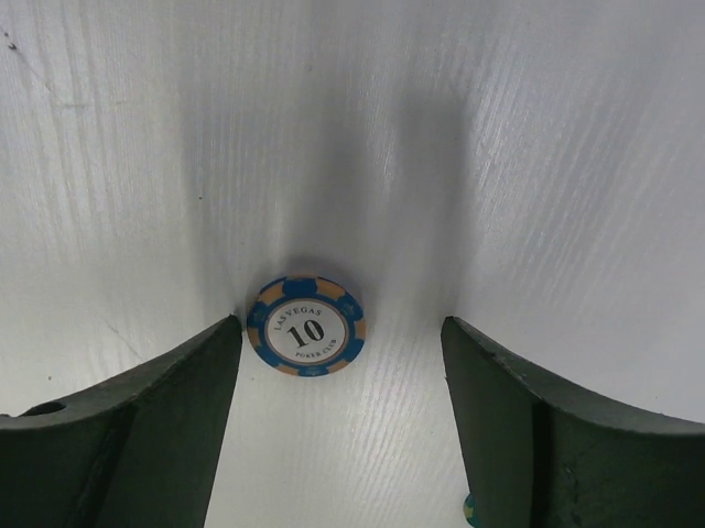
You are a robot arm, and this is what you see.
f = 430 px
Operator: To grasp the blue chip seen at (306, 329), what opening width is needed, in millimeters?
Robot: 39 millimeters
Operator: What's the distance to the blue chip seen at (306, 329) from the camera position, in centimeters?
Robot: 14.5 centimeters
